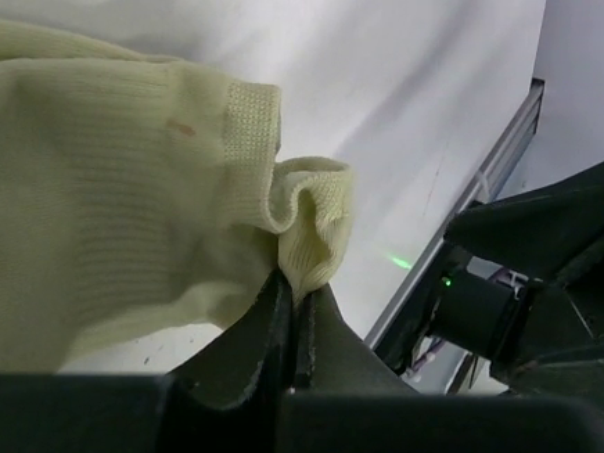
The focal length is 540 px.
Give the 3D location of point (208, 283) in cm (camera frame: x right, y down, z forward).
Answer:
(-2.3, 1.4, 13.7)

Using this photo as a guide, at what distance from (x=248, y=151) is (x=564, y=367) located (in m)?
0.106

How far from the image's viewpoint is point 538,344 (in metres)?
0.386

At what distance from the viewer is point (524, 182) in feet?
2.291

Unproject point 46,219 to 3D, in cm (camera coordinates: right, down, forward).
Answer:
(-5.4, -0.2, 11.7)

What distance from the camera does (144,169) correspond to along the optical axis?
0.399 feet

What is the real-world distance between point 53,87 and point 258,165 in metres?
0.044

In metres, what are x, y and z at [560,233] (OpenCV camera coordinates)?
(0.102, 0.003, 0.209)

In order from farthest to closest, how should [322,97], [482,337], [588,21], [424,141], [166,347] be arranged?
[588,21] > [482,337] > [424,141] > [322,97] > [166,347]

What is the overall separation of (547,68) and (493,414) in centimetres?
63.0

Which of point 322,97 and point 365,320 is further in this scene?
point 365,320

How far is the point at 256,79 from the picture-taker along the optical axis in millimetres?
184

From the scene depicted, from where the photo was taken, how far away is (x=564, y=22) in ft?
1.748

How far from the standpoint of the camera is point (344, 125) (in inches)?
9.73

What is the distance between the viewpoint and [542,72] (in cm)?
58.4

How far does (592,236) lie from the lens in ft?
0.697

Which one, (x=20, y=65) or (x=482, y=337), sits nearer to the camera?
(x=20, y=65)

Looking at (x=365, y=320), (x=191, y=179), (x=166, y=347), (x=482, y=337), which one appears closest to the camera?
(x=191, y=179)

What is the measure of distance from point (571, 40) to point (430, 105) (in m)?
0.315

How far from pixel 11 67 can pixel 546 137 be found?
2.105 ft

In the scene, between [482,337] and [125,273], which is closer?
[125,273]

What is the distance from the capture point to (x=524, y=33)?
0.449 m

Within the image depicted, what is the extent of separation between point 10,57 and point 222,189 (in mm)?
49
